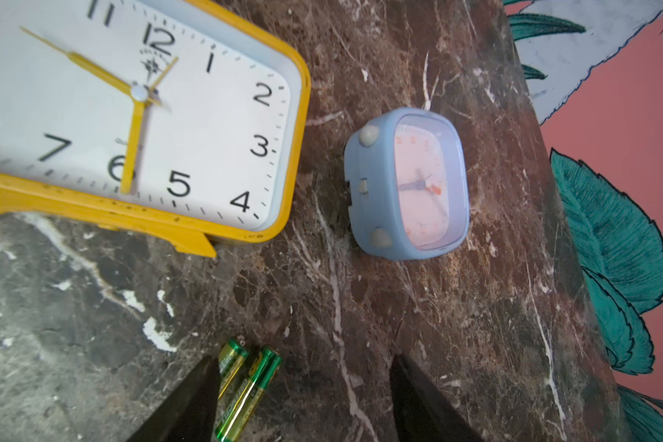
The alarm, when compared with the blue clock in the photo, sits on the left.
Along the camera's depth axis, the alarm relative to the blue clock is closer.
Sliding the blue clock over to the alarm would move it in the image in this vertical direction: up.
